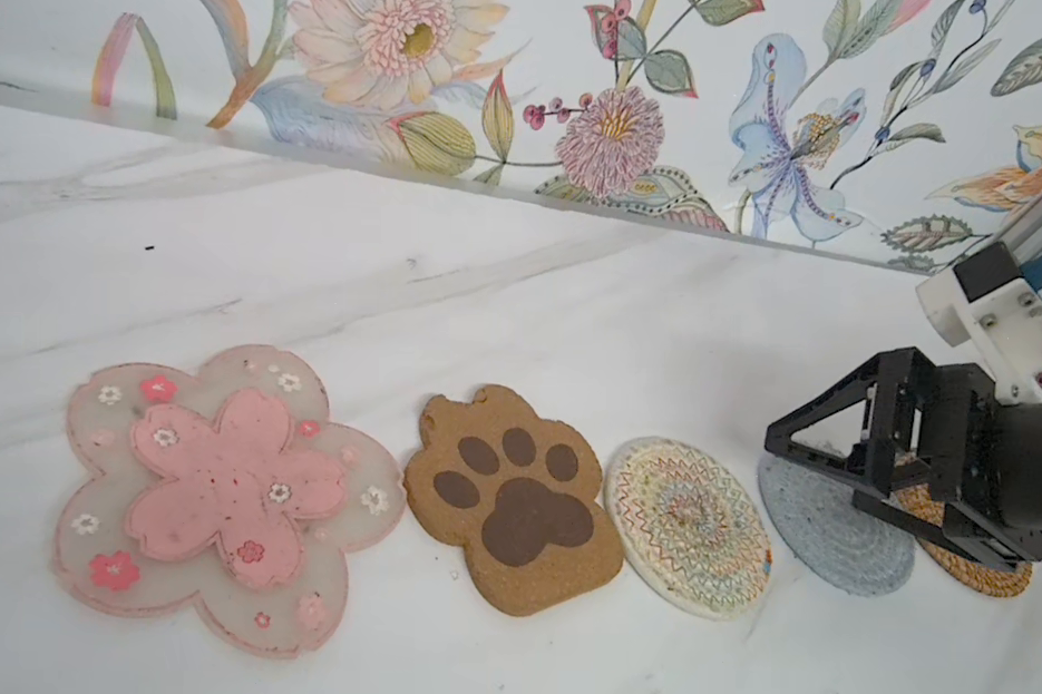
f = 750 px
I'd like to know the width of the pink flower coaster located at <223, 510>.
roughly 14.1 centimetres
